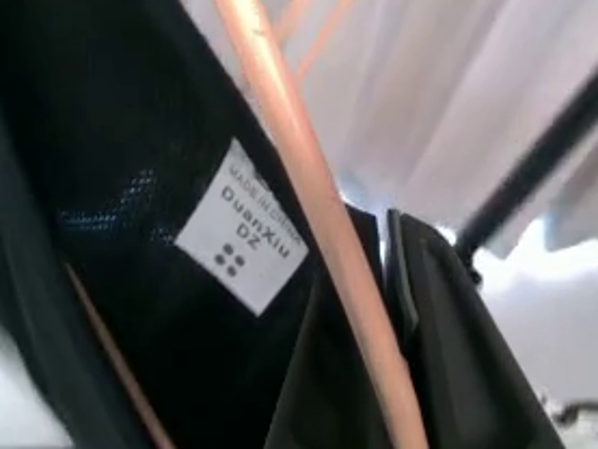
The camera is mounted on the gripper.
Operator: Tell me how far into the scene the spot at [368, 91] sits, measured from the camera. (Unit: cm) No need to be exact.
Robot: 113 cm
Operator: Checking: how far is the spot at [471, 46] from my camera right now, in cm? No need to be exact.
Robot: 103 cm
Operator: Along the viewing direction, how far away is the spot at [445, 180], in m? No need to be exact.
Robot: 1.35 m
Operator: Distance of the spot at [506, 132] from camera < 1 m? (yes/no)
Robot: No
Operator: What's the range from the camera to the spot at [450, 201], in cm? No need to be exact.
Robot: 141 cm
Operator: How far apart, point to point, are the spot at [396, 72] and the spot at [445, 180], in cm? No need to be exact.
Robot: 33 cm
